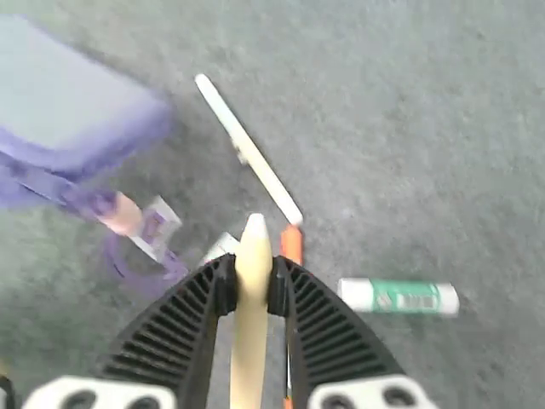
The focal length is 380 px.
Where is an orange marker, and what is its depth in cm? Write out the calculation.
Position in the image: (291, 242)
Endpoints: (280, 244), (303, 244)
Size in pixels = 303 − 280 = 23 px
True size ≈ 1.7 cm
Distance from the camera = focal length × true size / size in pixels = 380 × 1.7 / 23 = 28.1 cm
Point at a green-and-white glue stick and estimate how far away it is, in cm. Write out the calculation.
Position in the image: (399, 296)
Endpoints: (397, 312), (399, 280)
Size in pixels = √((399 − 397)² + (312 − 280)²) = 32 px
True size ≈ 2.2 cm
Distance from the camera = focal length × true size / size in pixels = 380 × 2.2 / 32 = 26.1 cm
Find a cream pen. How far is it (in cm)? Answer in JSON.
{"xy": [253, 242], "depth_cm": 12.6}
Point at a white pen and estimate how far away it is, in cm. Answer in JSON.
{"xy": [248, 157], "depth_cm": 30.8}
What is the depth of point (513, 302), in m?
0.286
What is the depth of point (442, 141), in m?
0.324
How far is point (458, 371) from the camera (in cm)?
27.1
